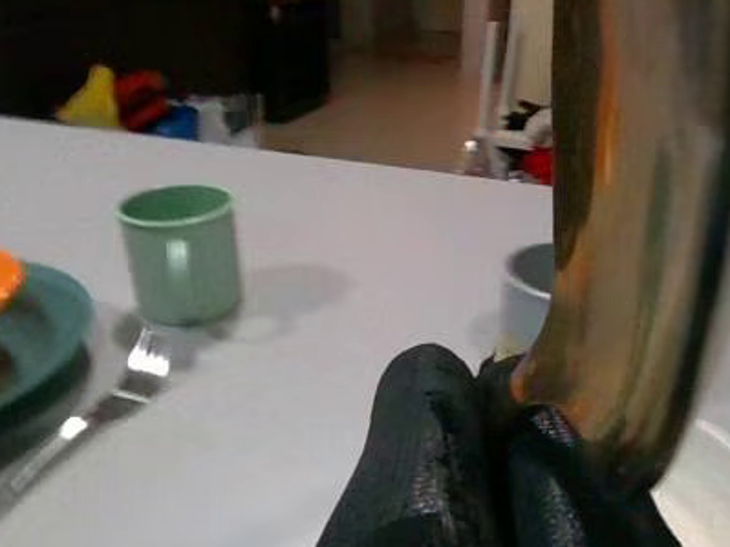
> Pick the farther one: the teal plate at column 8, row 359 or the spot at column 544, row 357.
When the teal plate at column 8, row 359 and the spot at column 544, row 357 are compared by camera distance, the farther is the teal plate at column 8, row 359.
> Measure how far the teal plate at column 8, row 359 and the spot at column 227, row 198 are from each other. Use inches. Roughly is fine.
In the real scene, the teal plate at column 8, row 359 and the spot at column 227, row 198 are separated by 7 in, point to point.
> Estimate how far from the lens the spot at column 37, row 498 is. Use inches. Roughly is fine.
The distance between the lens and the spot at column 37, row 498 is 14 in.
